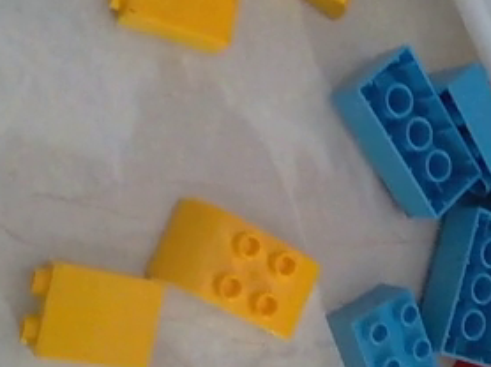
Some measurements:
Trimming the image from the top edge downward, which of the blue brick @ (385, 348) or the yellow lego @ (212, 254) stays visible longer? the blue brick
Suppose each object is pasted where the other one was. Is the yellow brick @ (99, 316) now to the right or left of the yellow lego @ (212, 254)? right
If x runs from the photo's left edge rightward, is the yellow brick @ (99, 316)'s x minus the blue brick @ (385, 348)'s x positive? no
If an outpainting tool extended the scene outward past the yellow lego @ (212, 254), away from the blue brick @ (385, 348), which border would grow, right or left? left
